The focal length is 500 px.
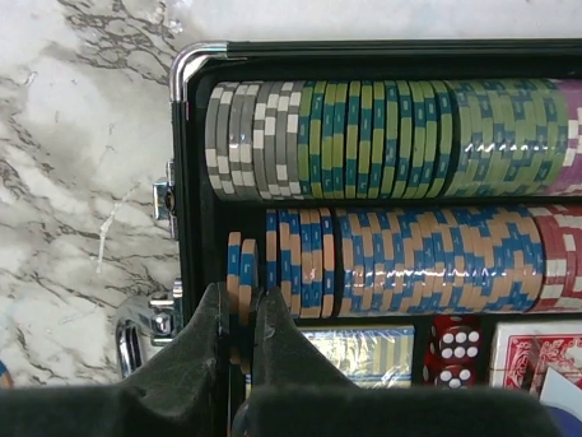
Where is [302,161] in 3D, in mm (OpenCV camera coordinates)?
(3, -18, 155)

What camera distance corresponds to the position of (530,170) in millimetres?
160

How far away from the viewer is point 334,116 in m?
0.155

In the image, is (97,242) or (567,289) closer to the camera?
(567,289)

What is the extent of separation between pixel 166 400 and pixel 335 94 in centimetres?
11.5

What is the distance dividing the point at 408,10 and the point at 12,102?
0.515ft

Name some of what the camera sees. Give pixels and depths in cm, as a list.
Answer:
- red card deck (525, 361): 19.8 cm

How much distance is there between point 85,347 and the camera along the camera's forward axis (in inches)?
8.49

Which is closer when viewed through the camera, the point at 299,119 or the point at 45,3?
the point at 299,119

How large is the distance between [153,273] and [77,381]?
0.064 m

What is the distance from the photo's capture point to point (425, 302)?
170 mm

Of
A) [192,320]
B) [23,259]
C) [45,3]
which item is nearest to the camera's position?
[192,320]

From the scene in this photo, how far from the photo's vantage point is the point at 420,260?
0.541 feet

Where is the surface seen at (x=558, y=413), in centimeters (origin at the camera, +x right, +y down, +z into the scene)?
(1.7, 1.3, 3.3)

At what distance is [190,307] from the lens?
17.5cm

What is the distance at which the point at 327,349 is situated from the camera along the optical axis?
0.190m

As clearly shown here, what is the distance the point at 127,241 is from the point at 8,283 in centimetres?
5.6

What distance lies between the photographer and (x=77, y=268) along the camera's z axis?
0.207 meters
